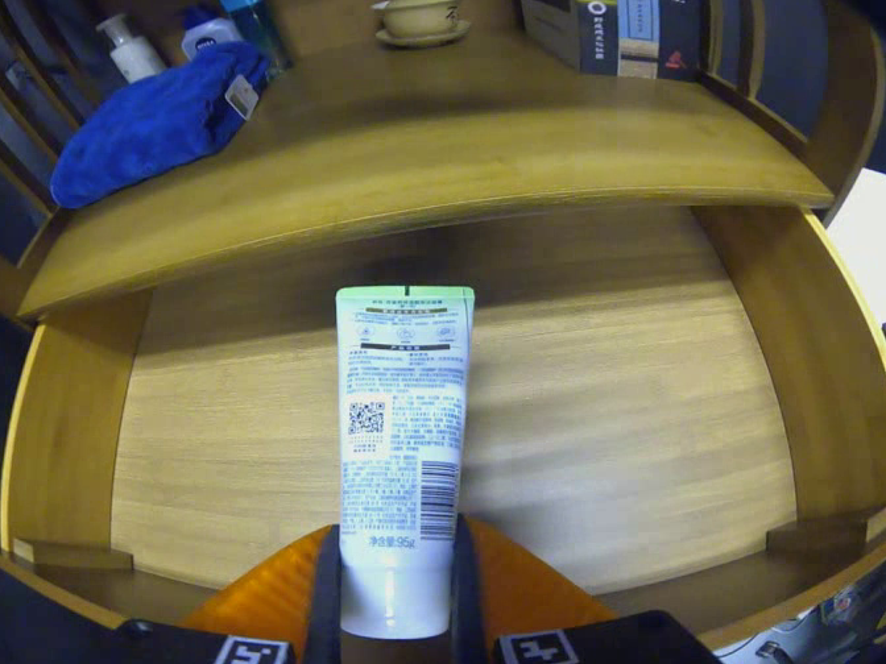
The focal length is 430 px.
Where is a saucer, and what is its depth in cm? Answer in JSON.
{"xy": [412, 41], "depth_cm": 28.4}
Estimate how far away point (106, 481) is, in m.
0.262
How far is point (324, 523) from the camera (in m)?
0.234
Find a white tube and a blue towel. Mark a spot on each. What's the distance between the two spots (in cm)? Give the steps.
White tube: pixel (405, 324), depth ≈ 12.5 cm
Blue towel: pixel (165, 123), depth ≈ 21.2 cm
Gap in the image plane ≈ 22.8 cm
Depth gap = 21.2 - 12.5 = 8.7 cm
Total distance = √(gap in the image plane² + depth gap²) = √(22.8² + 8.7²) = 24.4 cm
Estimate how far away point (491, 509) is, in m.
0.222
